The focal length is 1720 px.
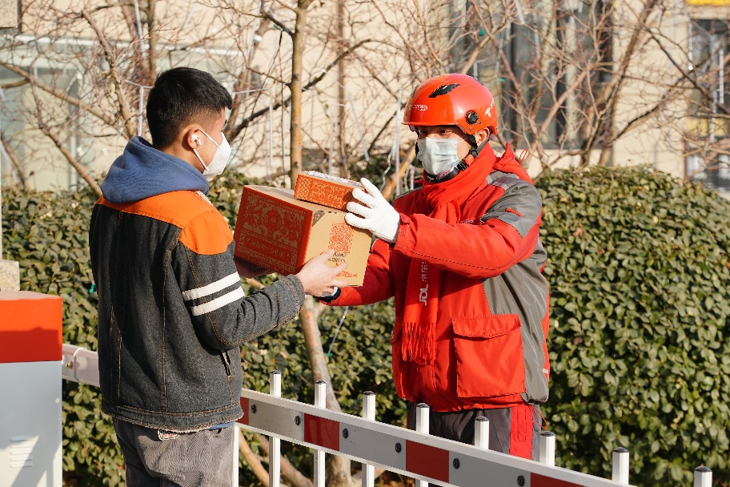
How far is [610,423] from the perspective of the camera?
9.33 m

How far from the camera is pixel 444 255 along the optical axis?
5.35 m

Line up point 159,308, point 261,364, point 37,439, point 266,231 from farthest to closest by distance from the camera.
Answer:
1. point 261,364
2. point 37,439
3. point 266,231
4. point 159,308

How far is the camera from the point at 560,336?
9.67 meters

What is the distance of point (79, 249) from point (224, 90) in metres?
4.66

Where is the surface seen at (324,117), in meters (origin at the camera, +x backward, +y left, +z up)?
(-14.92, 0.35, 1.09)

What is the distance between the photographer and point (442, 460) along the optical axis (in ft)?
17.5

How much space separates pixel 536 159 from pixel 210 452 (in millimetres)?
13609

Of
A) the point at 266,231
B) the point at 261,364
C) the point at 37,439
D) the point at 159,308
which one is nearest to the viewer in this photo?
the point at 159,308

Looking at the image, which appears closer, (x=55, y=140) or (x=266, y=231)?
(x=266, y=231)

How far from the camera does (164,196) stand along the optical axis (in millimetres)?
4697

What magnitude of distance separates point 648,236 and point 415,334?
4347 millimetres

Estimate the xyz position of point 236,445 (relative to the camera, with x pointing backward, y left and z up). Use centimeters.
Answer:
(-672, 50, -79)

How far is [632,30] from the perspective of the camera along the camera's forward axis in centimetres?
1335

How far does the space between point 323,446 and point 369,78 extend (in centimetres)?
612

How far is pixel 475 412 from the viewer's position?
580 centimetres

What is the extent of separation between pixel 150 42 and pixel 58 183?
557 cm

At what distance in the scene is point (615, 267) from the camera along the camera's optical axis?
386 inches

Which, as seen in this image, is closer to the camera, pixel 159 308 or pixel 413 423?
pixel 159 308

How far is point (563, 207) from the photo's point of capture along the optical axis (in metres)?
10.4

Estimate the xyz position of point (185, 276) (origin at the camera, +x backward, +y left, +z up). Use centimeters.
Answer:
(-460, 48, -9)

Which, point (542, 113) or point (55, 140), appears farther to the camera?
point (542, 113)

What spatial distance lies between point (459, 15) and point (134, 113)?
2.71 meters
